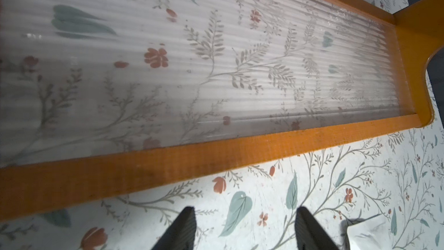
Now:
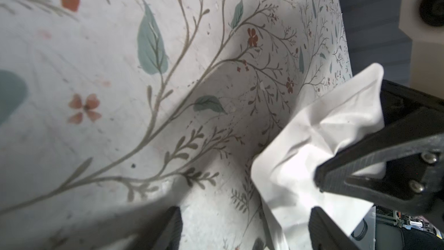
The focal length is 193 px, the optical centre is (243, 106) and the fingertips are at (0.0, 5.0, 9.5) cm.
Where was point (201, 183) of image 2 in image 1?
out of view
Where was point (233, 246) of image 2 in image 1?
out of view
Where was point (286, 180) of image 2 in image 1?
out of view
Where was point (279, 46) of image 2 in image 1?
[371, 205]
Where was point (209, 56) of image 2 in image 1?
[318, 204]
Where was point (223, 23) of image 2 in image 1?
[330, 183]
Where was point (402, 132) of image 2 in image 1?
out of view
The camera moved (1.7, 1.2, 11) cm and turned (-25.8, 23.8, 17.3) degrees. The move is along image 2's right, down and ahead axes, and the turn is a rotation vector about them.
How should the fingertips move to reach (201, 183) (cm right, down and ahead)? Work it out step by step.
Match in image 1: out of view, so can't triangulate
Estimated depth ≈ 11.2 cm
Right of the camera ≈ -2.5 cm
Down from the camera ≈ 4.2 cm
Offset = (right, down, depth) - fingertips = (-2.5, 4.2, 11.2) - (0.0, 5.0, 9.5) = (-2.5, -0.8, 1.7) cm
Would the fingertips close on that exact spot? no
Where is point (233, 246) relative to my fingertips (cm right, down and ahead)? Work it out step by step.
Match in image 1: out of view, so can't triangulate
Estimated depth ≈ 13.0 cm
Right of the camera ≈ -0.7 cm
Down from the camera ≈ 8.8 cm
Offset = (right, down, depth) - fingertips = (-0.7, 8.8, 13.0) - (0.0, 5.0, 9.5) = (-0.7, 3.8, 3.5) cm
Would the fingertips close on that exact spot? no
